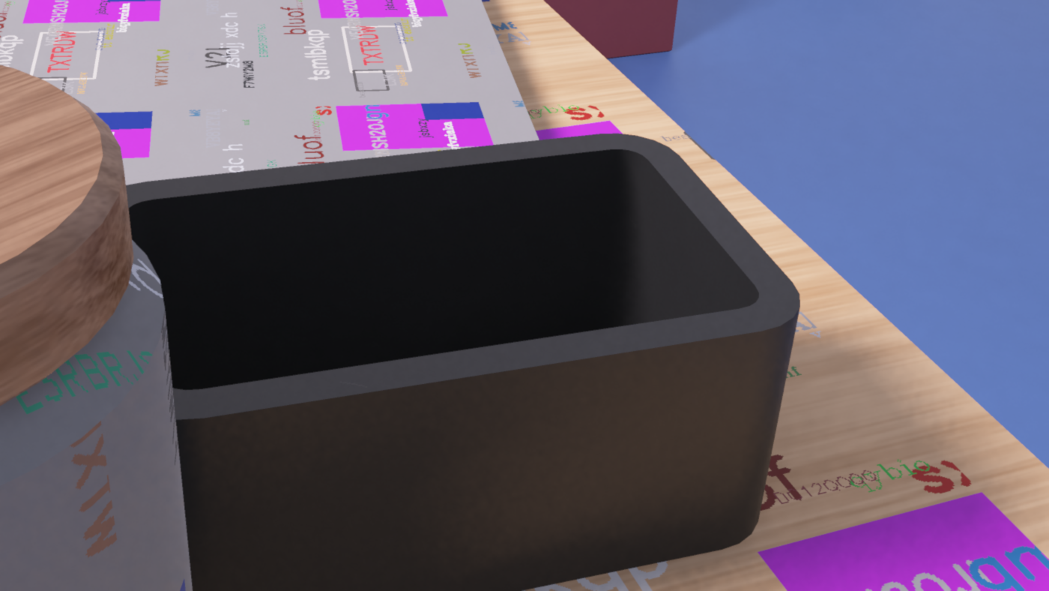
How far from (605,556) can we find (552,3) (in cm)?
223.8

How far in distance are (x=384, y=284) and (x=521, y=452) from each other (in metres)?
0.07

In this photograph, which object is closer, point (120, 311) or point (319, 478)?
point (120, 311)

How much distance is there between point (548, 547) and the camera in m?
0.28

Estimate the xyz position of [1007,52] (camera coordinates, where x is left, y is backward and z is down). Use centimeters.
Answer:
(-91.4, -269.3, -46.0)

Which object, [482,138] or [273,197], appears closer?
[273,197]

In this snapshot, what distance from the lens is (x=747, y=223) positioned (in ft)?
1.34

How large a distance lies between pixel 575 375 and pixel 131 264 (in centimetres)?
11.2

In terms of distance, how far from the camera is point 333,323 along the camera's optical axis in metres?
0.32

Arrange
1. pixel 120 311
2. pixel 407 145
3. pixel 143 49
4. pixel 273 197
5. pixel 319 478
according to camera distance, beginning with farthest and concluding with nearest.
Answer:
pixel 143 49
pixel 407 145
pixel 273 197
pixel 319 478
pixel 120 311

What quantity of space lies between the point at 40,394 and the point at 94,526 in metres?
0.02

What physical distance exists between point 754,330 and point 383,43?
0.24 m

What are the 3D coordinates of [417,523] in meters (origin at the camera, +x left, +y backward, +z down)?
(0.020, -0.261, 0.042)

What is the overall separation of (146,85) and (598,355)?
9.27 inches

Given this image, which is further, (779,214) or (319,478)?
(779,214)

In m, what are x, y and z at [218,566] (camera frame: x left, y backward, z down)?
(0.054, -0.251, 0.048)

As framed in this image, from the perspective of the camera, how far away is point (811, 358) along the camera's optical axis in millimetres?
353

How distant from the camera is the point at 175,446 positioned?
0.563ft

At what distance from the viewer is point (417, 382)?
244 mm

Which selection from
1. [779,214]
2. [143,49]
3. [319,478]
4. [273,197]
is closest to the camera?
[319,478]

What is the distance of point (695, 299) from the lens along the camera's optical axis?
304 mm

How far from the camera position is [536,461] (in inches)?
10.33

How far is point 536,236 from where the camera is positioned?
32.8 centimetres
